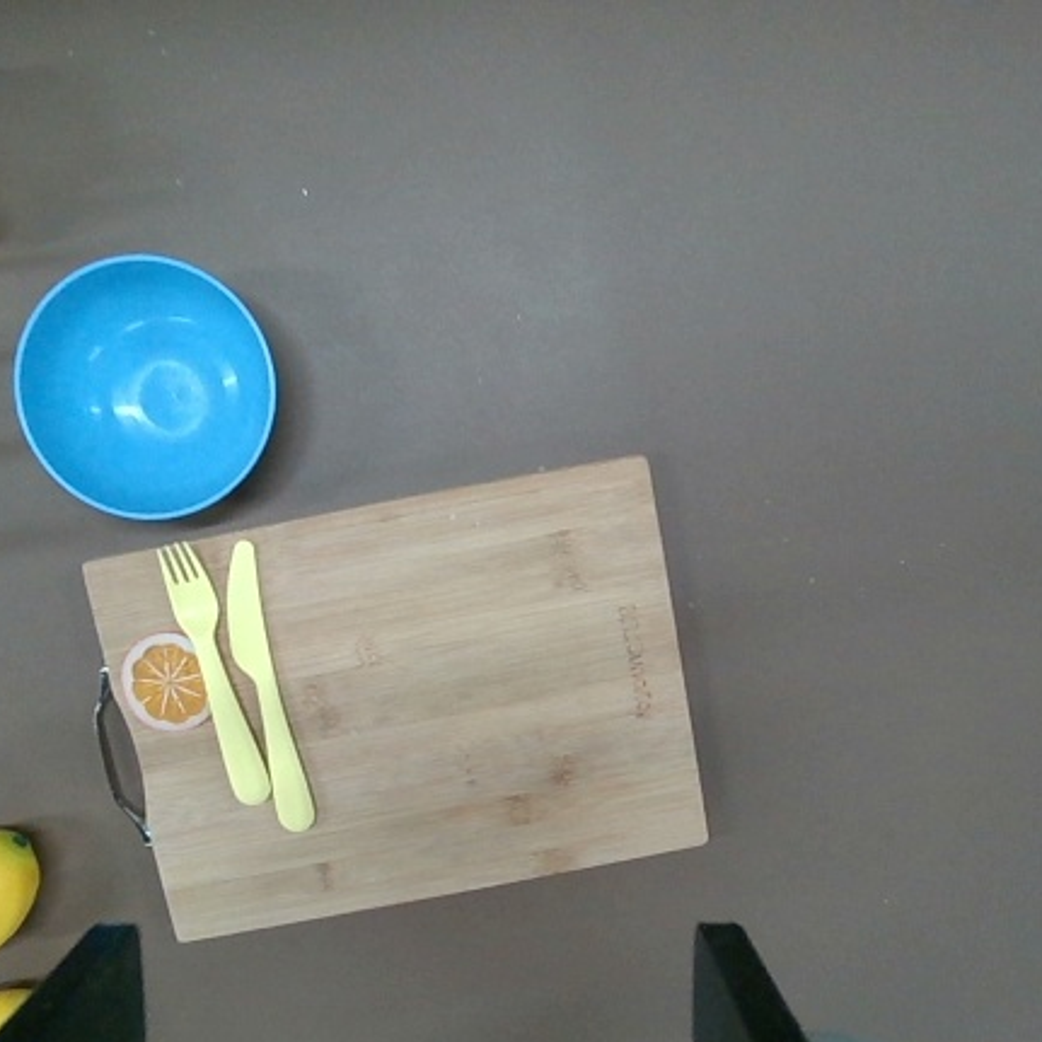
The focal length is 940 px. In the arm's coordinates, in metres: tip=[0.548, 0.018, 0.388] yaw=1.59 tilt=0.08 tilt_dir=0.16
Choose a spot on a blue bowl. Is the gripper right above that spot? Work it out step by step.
Blue bowl: at (146, 392)
Going straight down, the gripper lands at: (454, 588)
Gap right in the picture ≈ -0.169 m
Gap up in the picture ≈ 0.115 m
Picture right, in the arm's axes = (cos(yaw), sin(yaw)) = (cos(1.59), sin(1.59)) = (-0.019, 1.000)
Picture up, in the arm's axes = (-sin(yaw), cos(yaw)) = (-1.000, -0.019)
Move = gap right · picture right + gap up · picture up = -0.169 · (-0.019, 1.000) + 0.115 · (-1.000, -0.019) = (-0.112, -0.171) m
New position = tip + move = (0.548, 0.018) + (-0.112, -0.171) = (0.436, -0.153) m
Distance to move = √((-0.112)² + (-0.171)²) = 0.204 m
Lined up (within 0.02 m)? 0.204 ≥ 0.02, so no
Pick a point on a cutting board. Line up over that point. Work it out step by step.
Cutting board: at (479, 658)
Going straight down, the gripper lands at: (454, 588)
Gap right in the picture ≈ 0.014 m
Gap up in the picture ≈ -0.041 m
Picture right, in the arm's axes = (cos(yaw), sin(yaw)) = (cos(1.59), sin(1.59)) = (-0.019, 1.000)
Picture up, in the arm's axes = (-sin(yaw), cos(yaw)) = (-1.000, -0.019)
Move = gap right · picture right + gap up · picture up = 0.014 · (-0.019, 1.000) + (-0.041) · (-1.000, -0.019) = (0.041, 0.015) m
New position = tip + move = (0.548, 0.018) + (0.041, 0.015) = (0.589, 0.033) m
Distance to move = √(0.041² + 0.015²) = 0.044 m
Lined up before the move (within 0.02 m)? 0.044 ≥ 0.02, so no
